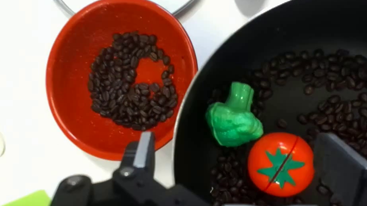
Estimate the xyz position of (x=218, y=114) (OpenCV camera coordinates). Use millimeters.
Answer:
(30, 10, 254)

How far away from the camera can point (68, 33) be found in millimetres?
306

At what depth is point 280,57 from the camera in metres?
0.30

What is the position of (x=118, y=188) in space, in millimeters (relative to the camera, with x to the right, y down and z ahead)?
(-24, 32, 108)

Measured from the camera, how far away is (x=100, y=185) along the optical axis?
112mm

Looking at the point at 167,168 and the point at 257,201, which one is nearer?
the point at 257,201

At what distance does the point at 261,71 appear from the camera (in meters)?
0.31

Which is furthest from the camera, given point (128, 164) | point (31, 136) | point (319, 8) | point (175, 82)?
point (31, 136)

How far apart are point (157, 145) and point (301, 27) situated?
0.558 feet

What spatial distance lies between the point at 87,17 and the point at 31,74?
0.446 feet

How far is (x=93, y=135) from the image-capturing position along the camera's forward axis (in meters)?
0.32

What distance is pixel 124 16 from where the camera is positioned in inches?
12.25

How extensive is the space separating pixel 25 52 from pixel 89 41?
0.12 metres

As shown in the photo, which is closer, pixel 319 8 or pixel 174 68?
pixel 319 8

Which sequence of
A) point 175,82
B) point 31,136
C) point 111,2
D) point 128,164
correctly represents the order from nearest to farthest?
point 128,164 → point 111,2 → point 175,82 → point 31,136

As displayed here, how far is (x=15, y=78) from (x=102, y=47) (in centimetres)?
14.3

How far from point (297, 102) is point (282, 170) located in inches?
3.38

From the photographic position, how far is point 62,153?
0.37m

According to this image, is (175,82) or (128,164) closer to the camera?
(128,164)

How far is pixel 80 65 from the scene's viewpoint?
336 millimetres

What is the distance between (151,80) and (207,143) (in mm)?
100

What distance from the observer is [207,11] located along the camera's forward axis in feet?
1.07

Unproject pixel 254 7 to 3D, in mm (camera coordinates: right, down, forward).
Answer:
(75, -101, 314)
